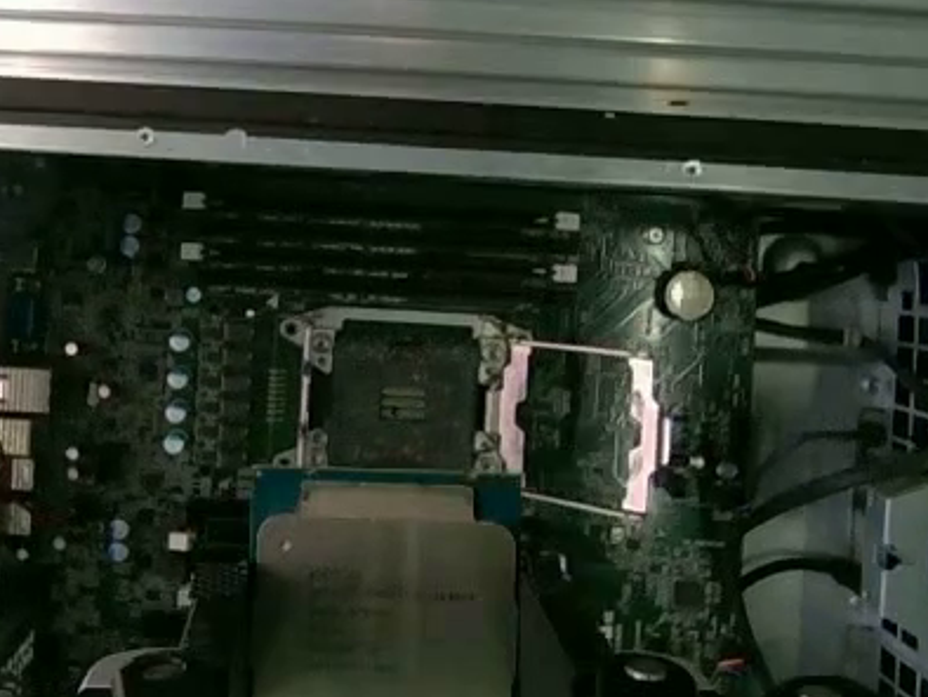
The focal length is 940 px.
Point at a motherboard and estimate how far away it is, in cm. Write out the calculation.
Position in the image: (229, 323)
Opposite edges: (28, 422), (748, 441)
Size in pixels = √((748 - 28)² + (441 - 422)²) = 720 px
True size ≈ 29.0 cm
Distance = focal length · true size / size in pixels = 940 · 29.0 / 720 = 37.9 cm
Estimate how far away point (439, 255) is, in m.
0.38
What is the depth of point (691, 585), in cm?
38.0
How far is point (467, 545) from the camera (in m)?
0.15
